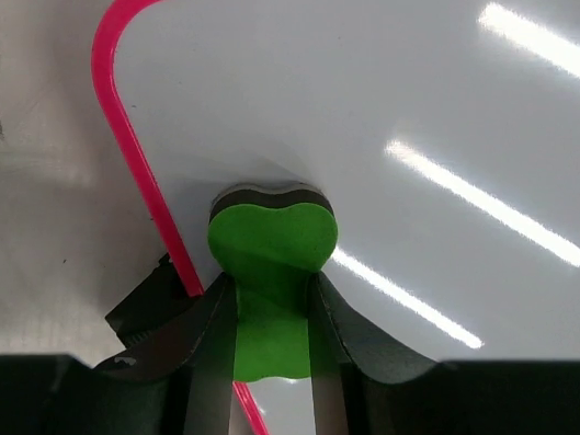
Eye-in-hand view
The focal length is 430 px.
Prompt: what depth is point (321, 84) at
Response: approximately 125 millimeters

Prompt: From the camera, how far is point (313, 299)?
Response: approximately 119 millimeters

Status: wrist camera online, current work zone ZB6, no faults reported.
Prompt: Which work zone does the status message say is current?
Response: The current work zone is ZB6.

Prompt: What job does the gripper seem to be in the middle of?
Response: Gripping an eraser at a whiteboard

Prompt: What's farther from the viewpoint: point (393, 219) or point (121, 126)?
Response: point (393, 219)

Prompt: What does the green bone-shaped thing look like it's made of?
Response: Foam or felt

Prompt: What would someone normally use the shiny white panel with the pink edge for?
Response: It looks like a board for writing or drawing on with markers that can be wiped off.

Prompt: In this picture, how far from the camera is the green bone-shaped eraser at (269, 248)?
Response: approximately 129 millimeters

